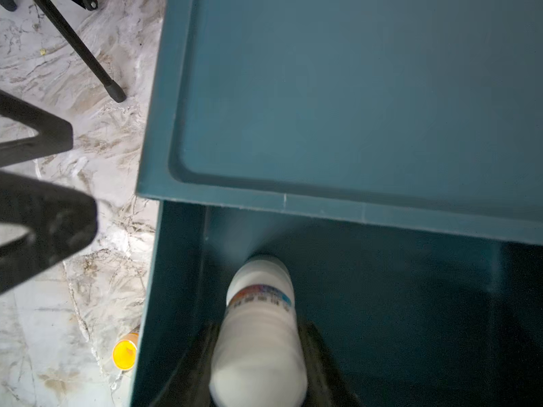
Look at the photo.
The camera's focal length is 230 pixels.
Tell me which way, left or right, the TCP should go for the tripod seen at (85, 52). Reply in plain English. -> The answer is left.
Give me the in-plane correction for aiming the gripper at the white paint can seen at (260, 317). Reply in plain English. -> About 0.0 cm right and 1.8 cm up.
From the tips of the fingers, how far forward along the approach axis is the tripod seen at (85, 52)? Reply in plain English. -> The tripod seen at (85, 52): 25.4 cm.
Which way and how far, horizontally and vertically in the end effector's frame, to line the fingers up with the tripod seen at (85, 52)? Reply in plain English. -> You'd move 21.0 cm left and 11.5 cm up.
